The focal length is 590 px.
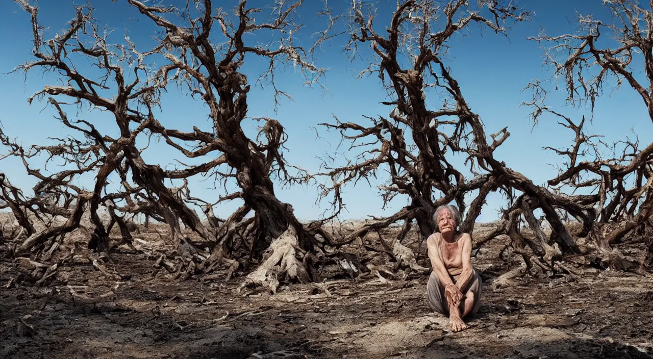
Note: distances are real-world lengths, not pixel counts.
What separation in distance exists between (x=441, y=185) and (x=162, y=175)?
513 cm

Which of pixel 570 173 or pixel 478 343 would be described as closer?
pixel 478 343

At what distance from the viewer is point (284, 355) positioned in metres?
4.68

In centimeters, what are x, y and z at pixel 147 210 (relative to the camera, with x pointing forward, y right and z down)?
(1230, -375, 65)

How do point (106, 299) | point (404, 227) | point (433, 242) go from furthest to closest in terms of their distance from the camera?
point (404, 227), point (106, 299), point (433, 242)

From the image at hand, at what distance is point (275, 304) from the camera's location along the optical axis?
23.4 feet

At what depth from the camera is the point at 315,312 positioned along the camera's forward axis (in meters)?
6.43

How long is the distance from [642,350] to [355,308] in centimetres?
302

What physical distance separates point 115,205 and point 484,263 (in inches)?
295

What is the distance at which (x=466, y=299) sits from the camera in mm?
5398

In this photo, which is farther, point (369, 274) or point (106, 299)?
point (369, 274)

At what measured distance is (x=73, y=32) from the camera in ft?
33.4

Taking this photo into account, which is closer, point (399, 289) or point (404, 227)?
point (399, 289)

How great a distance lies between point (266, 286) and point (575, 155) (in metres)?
6.83

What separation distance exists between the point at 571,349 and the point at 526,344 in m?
0.33

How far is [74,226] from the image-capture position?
1057 centimetres

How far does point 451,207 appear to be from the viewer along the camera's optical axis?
5816 millimetres

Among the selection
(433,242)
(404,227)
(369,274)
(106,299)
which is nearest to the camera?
(433,242)

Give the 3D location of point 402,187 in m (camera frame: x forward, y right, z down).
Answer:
(11.05, 1.43, 0.15)

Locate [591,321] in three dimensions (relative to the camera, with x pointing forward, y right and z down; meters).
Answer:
(5.22, 2.36, 1.27)

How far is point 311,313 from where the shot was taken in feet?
21.0

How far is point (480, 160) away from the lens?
1019 centimetres

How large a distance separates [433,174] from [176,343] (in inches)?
265
